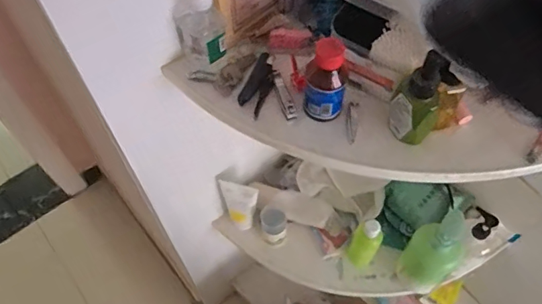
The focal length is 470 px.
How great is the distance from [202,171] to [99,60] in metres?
0.32

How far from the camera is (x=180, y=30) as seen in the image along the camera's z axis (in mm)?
540

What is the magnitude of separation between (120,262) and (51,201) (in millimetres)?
368

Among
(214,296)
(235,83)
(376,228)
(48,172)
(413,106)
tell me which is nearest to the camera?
(413,106)

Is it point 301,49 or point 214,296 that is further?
point 214,296

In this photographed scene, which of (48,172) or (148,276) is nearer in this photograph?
(148,276)

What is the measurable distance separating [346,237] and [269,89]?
1.691 feet

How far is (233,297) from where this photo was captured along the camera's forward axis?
141.9 cm

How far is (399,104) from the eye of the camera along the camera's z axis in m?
0.49

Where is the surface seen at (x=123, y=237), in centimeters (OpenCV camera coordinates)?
(-50.2, 29.2, 161.0)

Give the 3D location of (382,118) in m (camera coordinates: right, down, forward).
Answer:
(0.126, -0.038, 0.536)

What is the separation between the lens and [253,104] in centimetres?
54.9

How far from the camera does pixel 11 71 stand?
134.4cm

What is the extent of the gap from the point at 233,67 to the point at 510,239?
70.4 cm

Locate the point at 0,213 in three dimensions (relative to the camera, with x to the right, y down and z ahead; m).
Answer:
(-0.961, 0.218, 1.676)

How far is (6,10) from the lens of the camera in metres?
1.15

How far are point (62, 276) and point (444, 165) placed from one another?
144.4cm

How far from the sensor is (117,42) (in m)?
0.73

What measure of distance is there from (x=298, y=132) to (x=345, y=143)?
0.176 feet

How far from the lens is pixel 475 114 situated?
537 mm

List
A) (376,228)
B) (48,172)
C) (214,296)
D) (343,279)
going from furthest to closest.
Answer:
(48,172)
(214,296)
(343,279)
(376,228)

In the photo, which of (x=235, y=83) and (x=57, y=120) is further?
(x=57, y=120)

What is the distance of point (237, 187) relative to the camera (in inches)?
33.91
